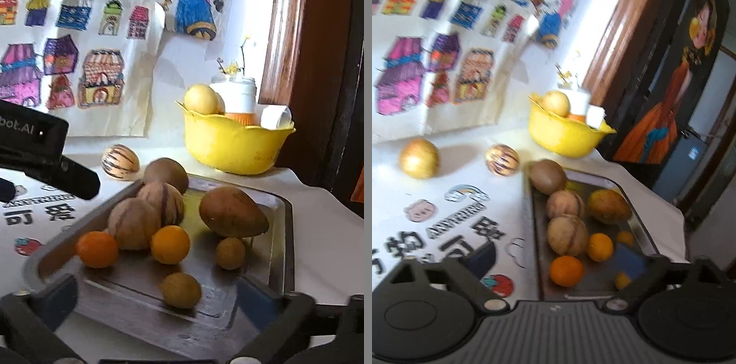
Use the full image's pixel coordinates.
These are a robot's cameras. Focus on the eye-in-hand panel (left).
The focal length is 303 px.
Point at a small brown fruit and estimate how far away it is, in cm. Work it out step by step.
Pixel: (181, 290)
Endpoints: (160, 286), (201, 296)
Span in pixels = sqrt((201 - 160)^2 + (296 - 286)^2) = 42 px
Actual span: about 3.1 cm
Depth = focal length * actual span / span in pixels = 303 * 3.1 / 42 = 22.4 cm
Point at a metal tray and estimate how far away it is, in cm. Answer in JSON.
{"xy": [286, 235], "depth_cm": 29.9}
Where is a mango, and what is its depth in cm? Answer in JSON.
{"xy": [233, 212], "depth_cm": 28.7}
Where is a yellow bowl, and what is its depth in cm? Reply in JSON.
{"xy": [235, 146], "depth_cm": 44.9}
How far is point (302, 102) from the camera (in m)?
0.549
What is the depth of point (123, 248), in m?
0.265
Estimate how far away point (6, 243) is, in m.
0.255
